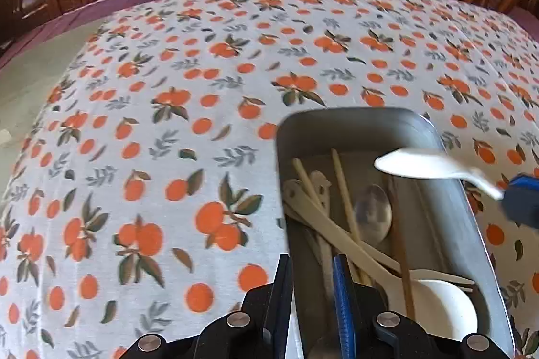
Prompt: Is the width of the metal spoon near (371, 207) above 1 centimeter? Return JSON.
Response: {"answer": true}

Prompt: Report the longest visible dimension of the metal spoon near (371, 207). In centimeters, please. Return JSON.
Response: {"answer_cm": 4.2}

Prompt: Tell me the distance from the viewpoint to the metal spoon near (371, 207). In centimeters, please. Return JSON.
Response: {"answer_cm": 21.5}

